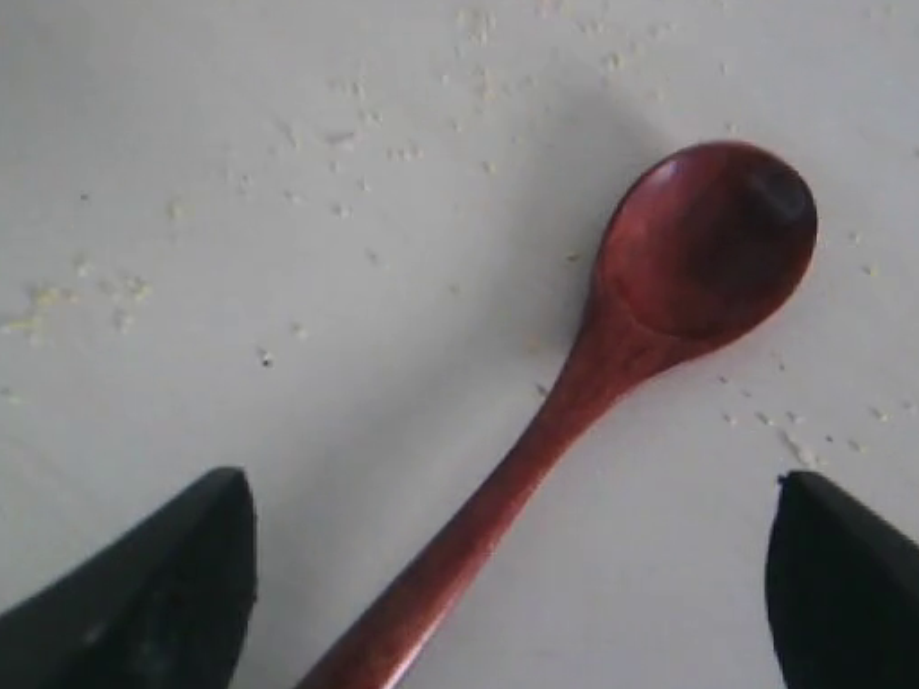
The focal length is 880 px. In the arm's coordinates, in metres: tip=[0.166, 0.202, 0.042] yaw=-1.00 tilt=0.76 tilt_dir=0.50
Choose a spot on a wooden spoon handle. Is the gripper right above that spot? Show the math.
Wooden spoon handle: pixel (462, 551)
Where the gripper would land: (490, 570)
Gap right in the picture: about -0.005 m
Gap up in the picture: about 0.003 m
Picture right, in the arm's axes = (cos(yaw), sin(yaw)) = (cos(-1.00), sin(-1.00)) = (0.540, -0.841)
Picture up, in the arm's axes = (-sin(yaw), cos(yaw)) = (0.841, 0.540)
Move = gap right * picture right + gap up * picture up = -0.005 * (0.540, -0.841) + 0.003 * (0.841, 0.540) = (0.000, 0.006) m
Target = tip + move = (0.166, 0.202) + (0.000, 0.006) = (0.166, 0.208) m
Distance to move = sqrt(0.000^2 + 0.006^2) = 0.006 m
Lined up (within 0.02 m)? 0.006 < 0.02, so yes
